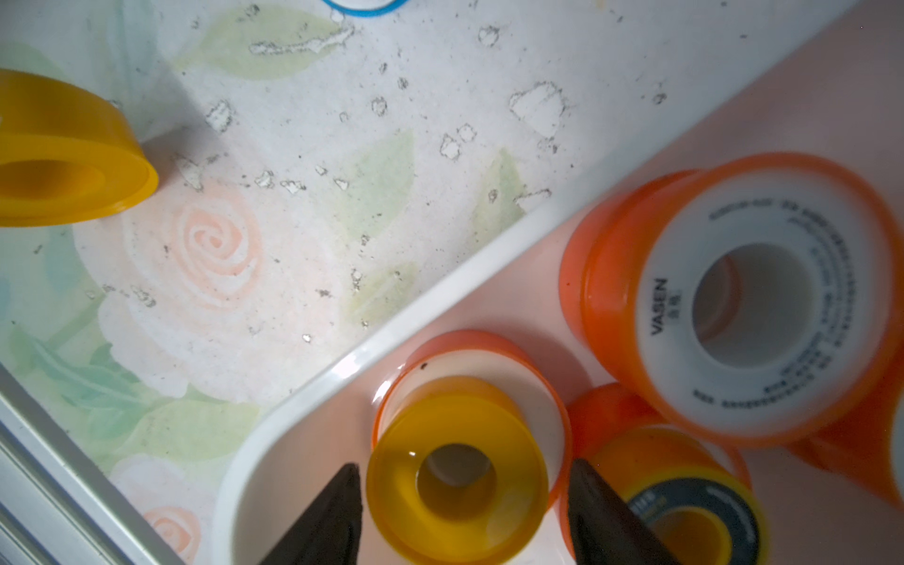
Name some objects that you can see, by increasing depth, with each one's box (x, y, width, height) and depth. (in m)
1. orange and white spool: [559, 153, 345, 294], 0.090 m
2. orange and white spool: [568, 383, 200, 182], 0.097 m
3. orange and white spool: [371, 330, 201, 178], 0.112 m

